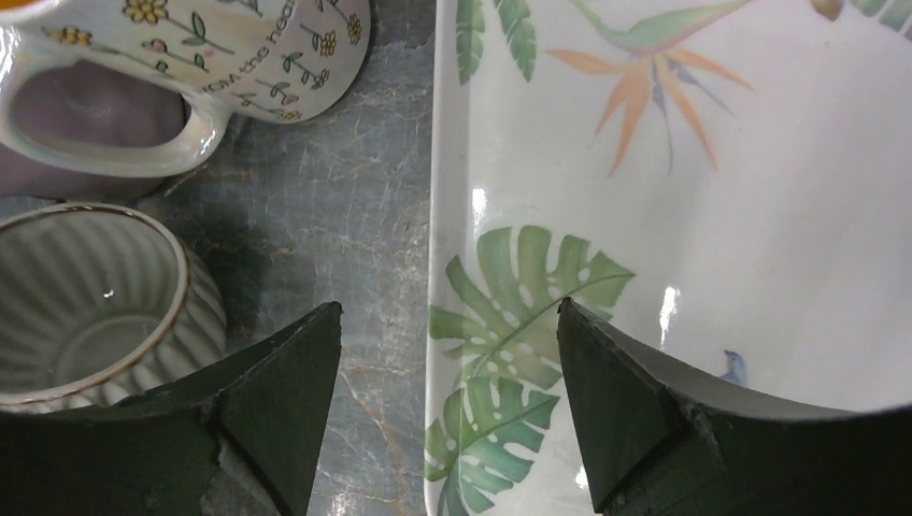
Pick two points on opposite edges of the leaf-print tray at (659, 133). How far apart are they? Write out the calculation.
True size: about 16.7 cm
Edge pixels: (430, 258), (897, 258)
Size in pixels = 897 - 430 = 467 px
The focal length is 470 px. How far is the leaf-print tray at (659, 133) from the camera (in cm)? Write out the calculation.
Depth = focal length * true size / size in pixels = 470 * 16.7 / 467 = 16.8 cm
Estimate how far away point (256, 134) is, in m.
0.237
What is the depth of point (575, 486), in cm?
19.6
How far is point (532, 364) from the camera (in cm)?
19.8
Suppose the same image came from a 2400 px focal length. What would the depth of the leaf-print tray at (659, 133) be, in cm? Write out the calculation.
Depth = focal length * true size / size in pixels = 2400 * 16.7 / 467 = 85.8 cm
